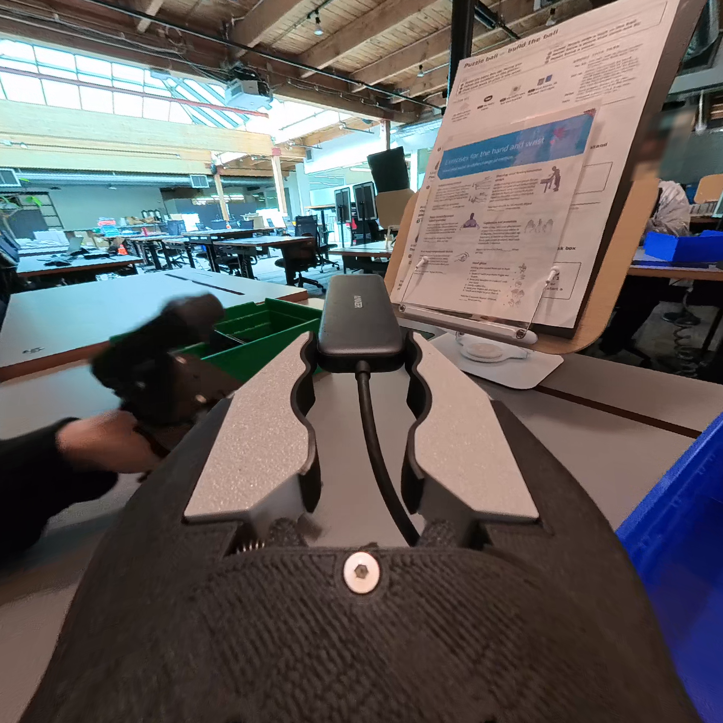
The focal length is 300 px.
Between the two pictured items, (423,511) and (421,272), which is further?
(421,272)

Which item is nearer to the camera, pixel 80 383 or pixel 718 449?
pixel 718 449

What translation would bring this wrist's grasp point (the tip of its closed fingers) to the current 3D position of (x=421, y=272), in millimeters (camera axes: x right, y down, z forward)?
(101, -136, 356)

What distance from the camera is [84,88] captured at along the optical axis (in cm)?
457.1

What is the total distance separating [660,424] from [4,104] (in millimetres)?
7635

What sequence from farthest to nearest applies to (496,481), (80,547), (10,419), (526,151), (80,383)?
(80,383) → (10,419) → (526,151) → (80,547) → (496,481)

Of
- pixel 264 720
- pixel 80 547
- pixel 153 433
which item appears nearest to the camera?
pixel 264 720

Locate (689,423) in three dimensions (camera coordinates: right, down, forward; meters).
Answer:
(0.400, 0.075, 0.369)

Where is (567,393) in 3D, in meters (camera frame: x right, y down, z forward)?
(0.301, 0.046, 0.442)

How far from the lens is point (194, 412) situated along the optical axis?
0.243 meters

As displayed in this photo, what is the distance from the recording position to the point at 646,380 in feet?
1.500

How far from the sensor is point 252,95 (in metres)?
4.352

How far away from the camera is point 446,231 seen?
1.602 feet

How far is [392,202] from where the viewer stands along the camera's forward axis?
2.016 m

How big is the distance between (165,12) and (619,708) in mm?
6441

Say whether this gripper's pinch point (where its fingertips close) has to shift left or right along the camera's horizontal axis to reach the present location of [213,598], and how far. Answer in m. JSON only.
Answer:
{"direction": "left", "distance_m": 0.023}

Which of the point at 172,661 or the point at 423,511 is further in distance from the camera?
the point at 423,511

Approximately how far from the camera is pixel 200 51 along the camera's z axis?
4294mm

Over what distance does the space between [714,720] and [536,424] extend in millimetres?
253

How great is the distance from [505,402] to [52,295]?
176.7cm

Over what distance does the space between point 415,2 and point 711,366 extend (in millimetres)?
5135

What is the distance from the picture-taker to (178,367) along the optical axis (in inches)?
10.24

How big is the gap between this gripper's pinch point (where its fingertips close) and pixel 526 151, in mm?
451

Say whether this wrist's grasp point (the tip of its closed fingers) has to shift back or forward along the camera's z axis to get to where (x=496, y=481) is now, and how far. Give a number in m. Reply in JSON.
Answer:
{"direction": "back", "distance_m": 0.084}

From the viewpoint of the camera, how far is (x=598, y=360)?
0.524 metres

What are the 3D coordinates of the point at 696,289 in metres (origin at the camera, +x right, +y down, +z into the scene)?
(1.300, -0.279, 1.179)

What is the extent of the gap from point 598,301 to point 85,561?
569mm
